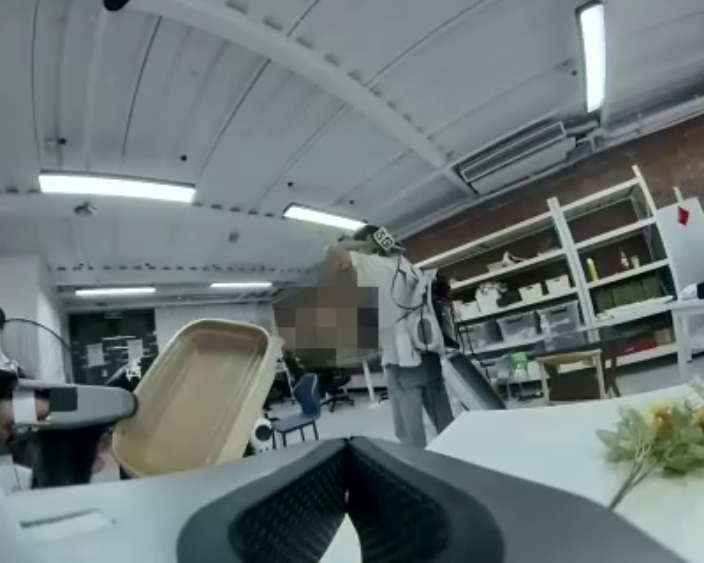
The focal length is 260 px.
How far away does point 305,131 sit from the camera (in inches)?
85.38

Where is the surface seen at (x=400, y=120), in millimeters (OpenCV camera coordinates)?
(427, -1443, 2205)

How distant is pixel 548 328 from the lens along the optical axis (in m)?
1.887

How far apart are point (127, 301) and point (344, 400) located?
14.176 feet

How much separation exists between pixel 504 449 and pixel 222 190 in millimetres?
3030

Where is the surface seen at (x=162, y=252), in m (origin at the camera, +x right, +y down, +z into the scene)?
(-2.712, -0.470, 3.372)

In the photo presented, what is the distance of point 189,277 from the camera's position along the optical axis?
4.092 metres

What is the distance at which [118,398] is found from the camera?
0.542ft

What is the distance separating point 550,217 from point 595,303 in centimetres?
102.4

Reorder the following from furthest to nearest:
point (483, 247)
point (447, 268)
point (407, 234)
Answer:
point (407, 234) → point (447, 268) → point (483, 247)

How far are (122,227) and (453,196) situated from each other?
4324 millimetres

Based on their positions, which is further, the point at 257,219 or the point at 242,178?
the point at 257,219

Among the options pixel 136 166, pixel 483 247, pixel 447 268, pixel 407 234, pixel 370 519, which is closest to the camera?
pixel 370 519

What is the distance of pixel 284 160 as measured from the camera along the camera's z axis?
245.9 centimetres

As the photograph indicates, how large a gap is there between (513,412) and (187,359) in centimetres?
73.9

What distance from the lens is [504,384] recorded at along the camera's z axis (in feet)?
8.246

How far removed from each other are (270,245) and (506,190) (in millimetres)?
3488

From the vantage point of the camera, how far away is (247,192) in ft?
9.049

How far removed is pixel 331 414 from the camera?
354.1 cm

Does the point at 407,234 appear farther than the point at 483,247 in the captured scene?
Yes

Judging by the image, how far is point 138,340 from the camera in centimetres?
411.7

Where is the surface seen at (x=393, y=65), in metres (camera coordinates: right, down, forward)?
(0.302, -1.598, 1.699)
